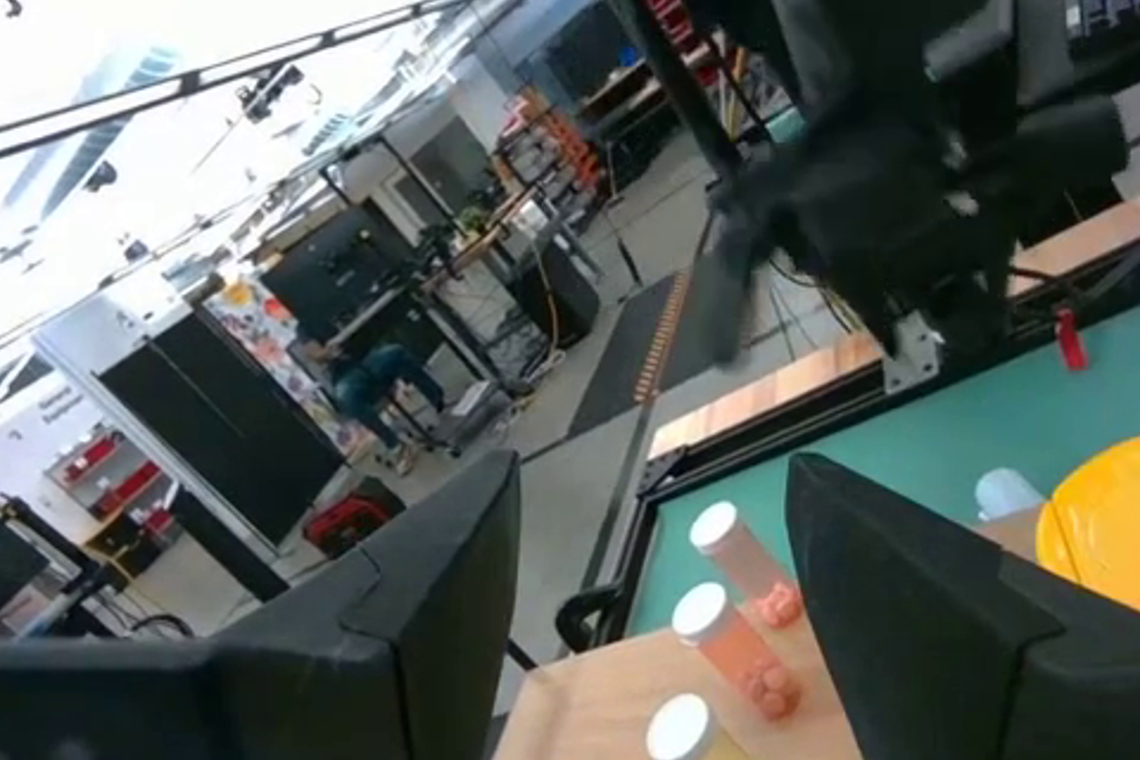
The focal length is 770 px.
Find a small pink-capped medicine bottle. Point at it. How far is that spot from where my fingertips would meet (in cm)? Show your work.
Where the fingertips would meet: at (657, 483), depth ≈ 11.0 cm
Small pink-capped medicine bottle: at (713, 628), depth ≈ 31.4 cm
Forward = object depth - fingertip depth = 31.4 - 11.0 = 20.4 cm
Right of the fingertips ≈ 4.2 cm
Down from the fingertips ≈ 9.5 cm
Distance = √(forward² + right² + down²) = √(20.4² + 4.2² + 9.5²) = 22.9 cm
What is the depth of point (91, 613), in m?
2.904
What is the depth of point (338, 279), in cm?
430.4
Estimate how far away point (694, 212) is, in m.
4.969
